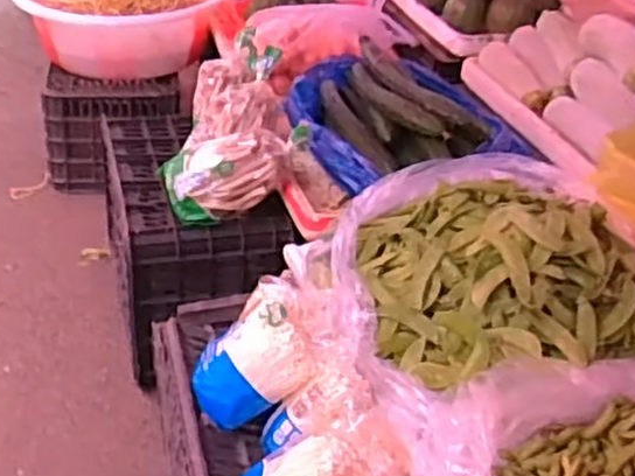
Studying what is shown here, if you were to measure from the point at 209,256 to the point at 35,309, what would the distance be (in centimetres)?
44.6

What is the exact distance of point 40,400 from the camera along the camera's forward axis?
1.37 metres

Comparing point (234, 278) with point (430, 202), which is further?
point (234, 278)

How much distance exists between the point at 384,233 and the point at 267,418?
0.31 meters

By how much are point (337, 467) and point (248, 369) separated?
0.20m

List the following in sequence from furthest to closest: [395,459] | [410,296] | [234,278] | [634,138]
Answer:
[234,278]
[634,138]
[410,296]
[395,459]

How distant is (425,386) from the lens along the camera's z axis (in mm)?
882

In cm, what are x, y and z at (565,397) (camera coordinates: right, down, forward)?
(25.0, 16.2, 84.2)

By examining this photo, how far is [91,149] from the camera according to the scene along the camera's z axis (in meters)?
1.84

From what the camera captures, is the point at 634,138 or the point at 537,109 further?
the point at 537,109

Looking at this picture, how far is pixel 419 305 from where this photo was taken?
3.218 feet

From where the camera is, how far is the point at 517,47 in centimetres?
155.9

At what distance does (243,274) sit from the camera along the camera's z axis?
1.37m

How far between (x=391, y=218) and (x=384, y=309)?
169 millimetres

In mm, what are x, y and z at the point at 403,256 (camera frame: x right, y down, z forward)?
(108, 24, 1045)

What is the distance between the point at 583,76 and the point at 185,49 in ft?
2.99

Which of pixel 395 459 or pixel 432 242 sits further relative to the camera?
pixel 432 242

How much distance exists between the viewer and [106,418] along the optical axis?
135.5 cm

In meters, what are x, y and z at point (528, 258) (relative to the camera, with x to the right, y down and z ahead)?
(0.236, 0.024, 0.938)

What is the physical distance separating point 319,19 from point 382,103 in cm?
39.6

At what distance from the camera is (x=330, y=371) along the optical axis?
0.91 metres

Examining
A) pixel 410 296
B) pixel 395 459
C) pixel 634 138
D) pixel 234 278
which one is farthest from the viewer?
pixel 234 278

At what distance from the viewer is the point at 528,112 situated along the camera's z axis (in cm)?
143.0
